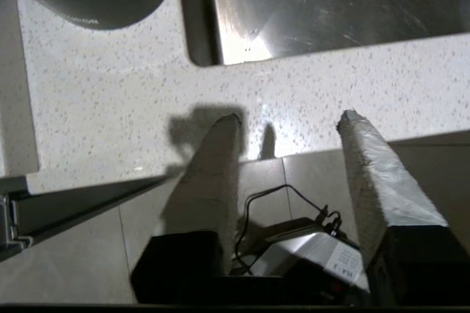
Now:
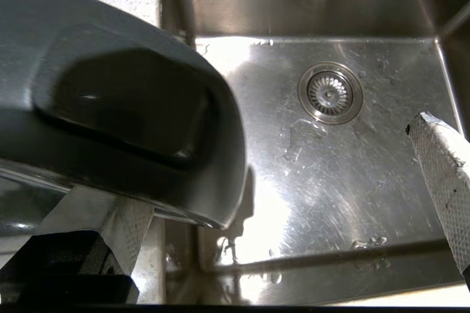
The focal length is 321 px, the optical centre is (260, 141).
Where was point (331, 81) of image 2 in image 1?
out of view
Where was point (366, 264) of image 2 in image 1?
hidden
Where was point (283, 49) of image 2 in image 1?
out of view
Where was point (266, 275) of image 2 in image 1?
hidden
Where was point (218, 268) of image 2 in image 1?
hidden
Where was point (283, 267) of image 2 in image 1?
hidden
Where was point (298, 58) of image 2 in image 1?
out of view
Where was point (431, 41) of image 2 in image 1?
out of view
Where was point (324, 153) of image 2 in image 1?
out of view
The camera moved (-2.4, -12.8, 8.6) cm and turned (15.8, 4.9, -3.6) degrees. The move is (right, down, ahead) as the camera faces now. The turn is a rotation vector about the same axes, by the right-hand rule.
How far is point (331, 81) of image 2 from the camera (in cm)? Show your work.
Match in image 1: out of view, so can't triangulate
Depth ≈ 52.9 cm
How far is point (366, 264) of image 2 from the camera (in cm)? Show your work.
Match in image 1: hidden, so can't triangulate
Depth ≈ 46.9 cm
